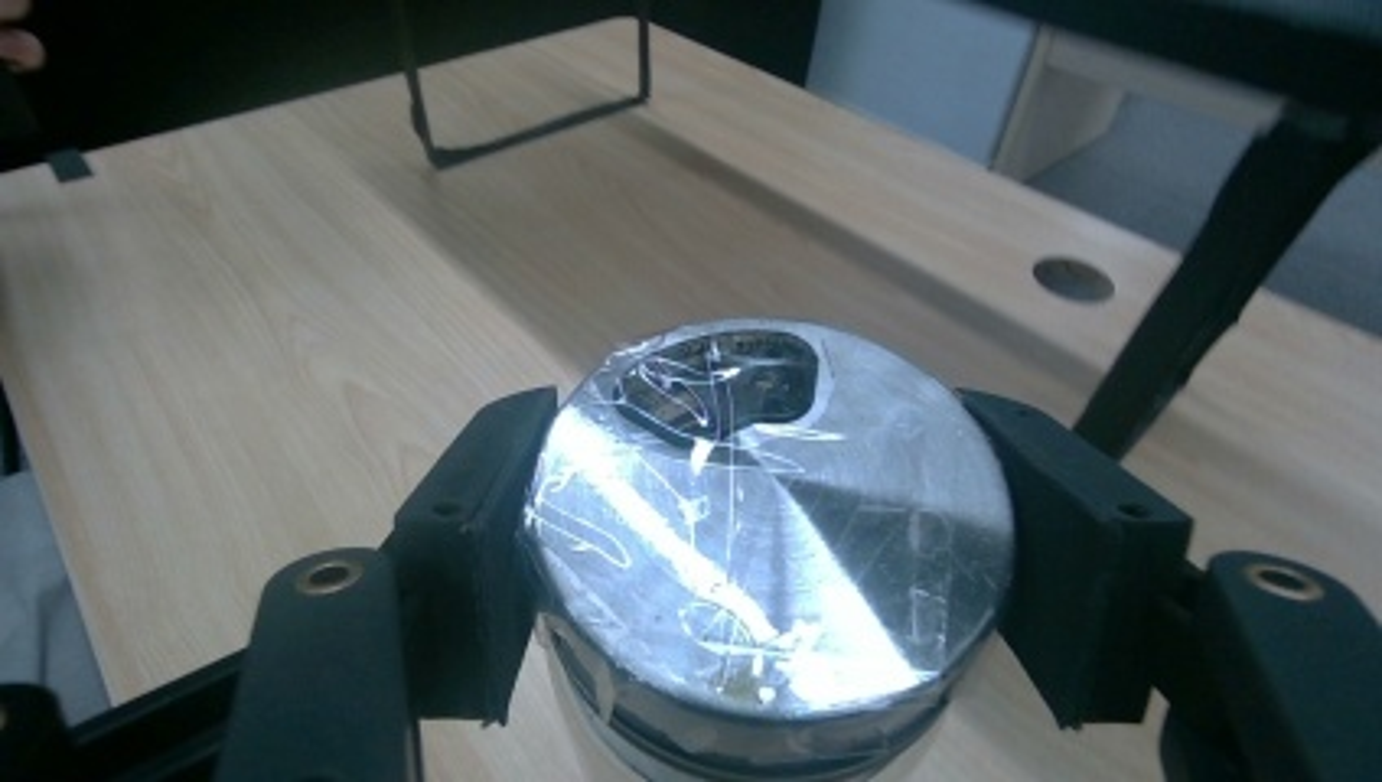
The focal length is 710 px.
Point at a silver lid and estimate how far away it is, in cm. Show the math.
Location: (770, 516)
Edge pixels: (529, 544), (1012, 544)
Apparent span = 1012 - 529 = 483 px
Real span ≈ 5.4 cm
Distance = focal length · real span / apparent span = 710 · 5.4 / 483 = 7.9 cm
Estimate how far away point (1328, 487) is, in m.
0.343
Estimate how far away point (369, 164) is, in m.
0.526
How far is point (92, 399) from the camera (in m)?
0.347
